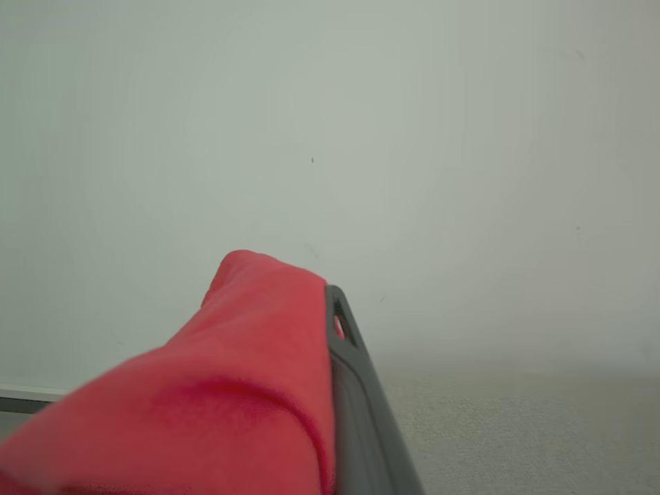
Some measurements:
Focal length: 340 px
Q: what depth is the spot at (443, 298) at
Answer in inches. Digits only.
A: 26.7
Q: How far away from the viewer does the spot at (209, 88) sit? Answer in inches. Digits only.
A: 21.3
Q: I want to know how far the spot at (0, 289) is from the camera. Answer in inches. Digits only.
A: 23.3
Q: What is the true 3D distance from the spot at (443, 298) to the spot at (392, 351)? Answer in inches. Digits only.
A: 6.1
